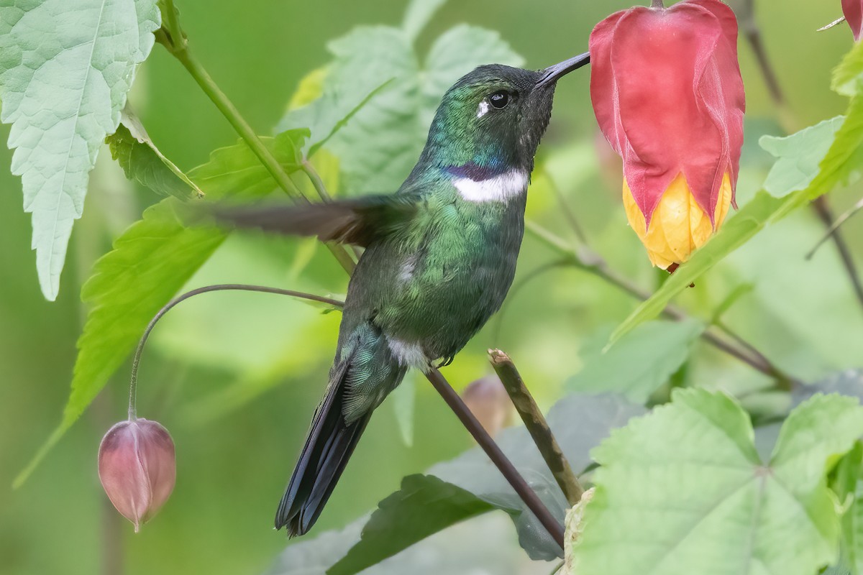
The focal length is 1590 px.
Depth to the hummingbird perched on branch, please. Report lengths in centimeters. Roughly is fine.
30 centimetres
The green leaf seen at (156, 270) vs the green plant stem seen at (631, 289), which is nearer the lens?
the green leaf
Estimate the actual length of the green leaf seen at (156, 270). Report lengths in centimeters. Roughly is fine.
8 centimetres
